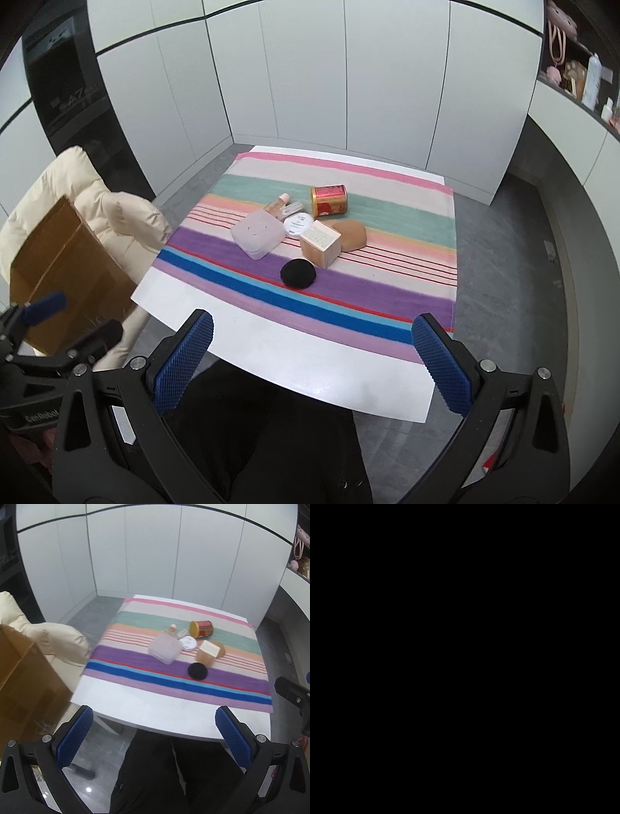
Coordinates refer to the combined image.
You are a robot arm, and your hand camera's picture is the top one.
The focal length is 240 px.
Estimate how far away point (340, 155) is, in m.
0.60
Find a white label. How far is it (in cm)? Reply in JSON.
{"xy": [321, 243], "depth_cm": 35.6}
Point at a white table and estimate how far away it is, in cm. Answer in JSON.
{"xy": [271, 348], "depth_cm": 31.1}
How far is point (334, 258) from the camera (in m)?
0.39
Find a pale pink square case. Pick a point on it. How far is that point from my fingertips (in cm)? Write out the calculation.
Where the fingertips would meet: at (312, 310), depth ≈ 12.9 cm
Pale pink square case: at (257, 233), depth ≈ 41.1 cm
Forward = object depth - fingertip depth = 41.1 - 12.9 = 28.2 cm
Right of the fingertips ≈ -9.4 cm
Down from the fingertips ≈ -5.5 cm
Distance = √(forward² + right² + down²) = √(28.2² + (-9.4)² + (-5.5)²) = 30.2 cm
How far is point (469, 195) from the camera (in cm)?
112.1
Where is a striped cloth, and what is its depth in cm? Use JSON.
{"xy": [407, 224], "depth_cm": 43.5}
